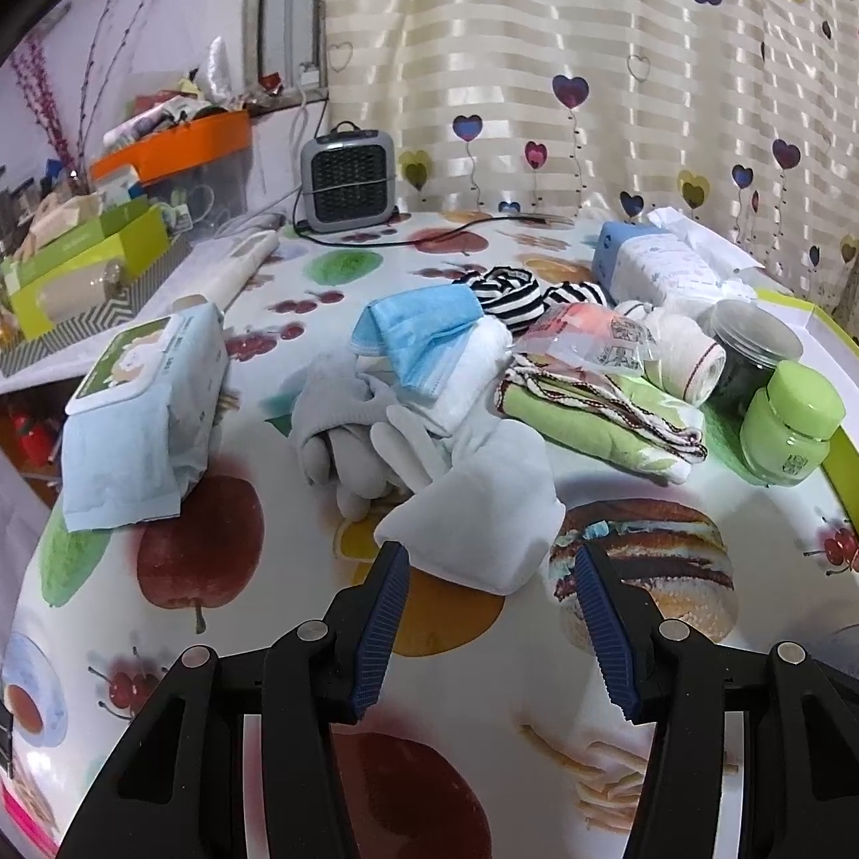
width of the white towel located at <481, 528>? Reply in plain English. 6.2 cm or so.
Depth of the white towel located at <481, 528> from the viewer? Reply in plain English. Looks like 14.6 cm.
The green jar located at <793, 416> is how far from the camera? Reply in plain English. Its depth is about 17.8 cm.
